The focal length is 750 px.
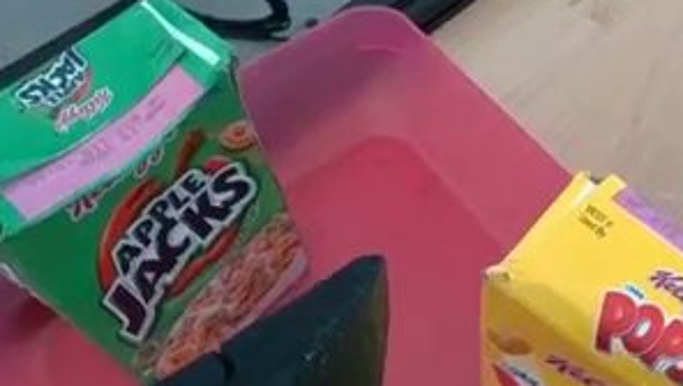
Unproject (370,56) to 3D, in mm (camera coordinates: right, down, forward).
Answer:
(12, -54, 299)

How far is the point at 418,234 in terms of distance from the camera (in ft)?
1.00

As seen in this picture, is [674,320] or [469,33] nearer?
[674,320]

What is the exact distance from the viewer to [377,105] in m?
0.33

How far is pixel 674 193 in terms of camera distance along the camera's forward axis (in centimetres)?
29.8

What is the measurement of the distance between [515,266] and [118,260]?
0.382 ft

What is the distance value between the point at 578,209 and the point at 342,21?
0.497ft

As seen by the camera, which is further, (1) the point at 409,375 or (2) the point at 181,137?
(1) the point at 409,375

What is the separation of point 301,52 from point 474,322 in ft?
0.40

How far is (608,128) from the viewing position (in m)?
0.32

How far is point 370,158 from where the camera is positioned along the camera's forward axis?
0.33 meters

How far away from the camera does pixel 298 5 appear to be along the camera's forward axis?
5.381 feet

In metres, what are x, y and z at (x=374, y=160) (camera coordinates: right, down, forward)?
(0.016, -0.014, 0.328)

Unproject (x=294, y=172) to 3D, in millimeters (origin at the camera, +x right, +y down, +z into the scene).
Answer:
(-18, -9, 328)

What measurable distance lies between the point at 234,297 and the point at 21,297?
3.01 inches

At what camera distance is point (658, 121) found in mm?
319

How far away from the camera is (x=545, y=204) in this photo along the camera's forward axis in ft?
0.88

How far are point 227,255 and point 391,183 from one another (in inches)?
3.58

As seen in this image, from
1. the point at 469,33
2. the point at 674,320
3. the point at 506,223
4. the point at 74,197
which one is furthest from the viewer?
the point at 469,33

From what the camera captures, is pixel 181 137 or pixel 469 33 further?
pixel 469 33

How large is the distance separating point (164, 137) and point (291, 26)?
142.1 centimetres

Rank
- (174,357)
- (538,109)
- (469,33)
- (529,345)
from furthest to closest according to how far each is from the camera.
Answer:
(469,33), (538,109), (174,357), (529,345)

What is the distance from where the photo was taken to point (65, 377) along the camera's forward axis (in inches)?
11.72
